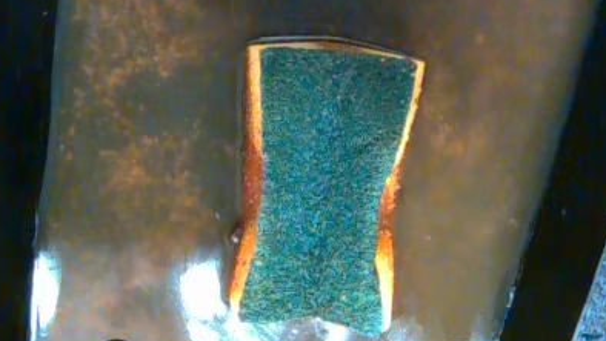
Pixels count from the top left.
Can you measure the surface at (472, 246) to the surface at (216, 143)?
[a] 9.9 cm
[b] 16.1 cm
[a]
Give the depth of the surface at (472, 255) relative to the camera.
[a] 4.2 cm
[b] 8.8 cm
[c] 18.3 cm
[c]
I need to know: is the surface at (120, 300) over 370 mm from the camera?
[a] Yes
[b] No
[b]
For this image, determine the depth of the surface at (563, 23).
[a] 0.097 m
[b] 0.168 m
[b]
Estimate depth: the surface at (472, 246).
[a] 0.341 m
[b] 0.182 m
[b]
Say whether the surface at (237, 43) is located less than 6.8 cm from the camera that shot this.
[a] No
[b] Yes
[a]
